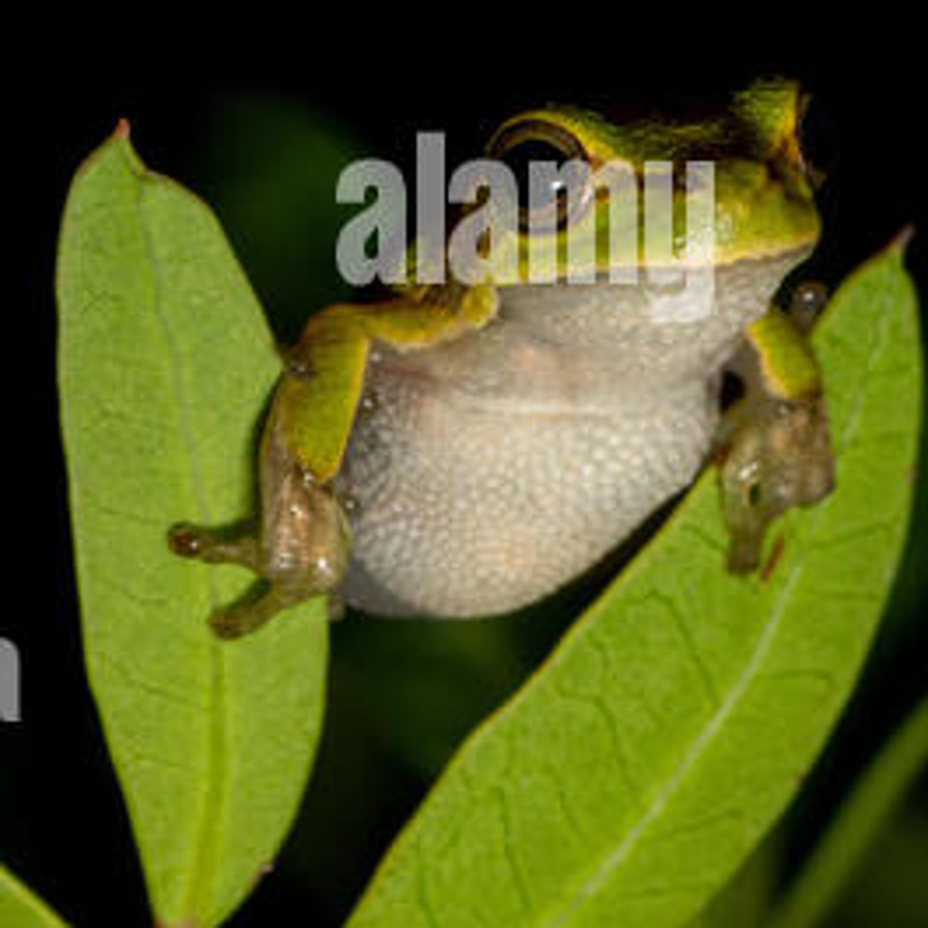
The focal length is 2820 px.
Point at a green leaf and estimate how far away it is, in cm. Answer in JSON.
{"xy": [131, 492], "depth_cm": 12.5}
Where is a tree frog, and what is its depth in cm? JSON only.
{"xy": [551, 390], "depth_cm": 15.1}
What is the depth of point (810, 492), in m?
0.13
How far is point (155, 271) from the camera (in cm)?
12.4
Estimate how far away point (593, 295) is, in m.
0.14
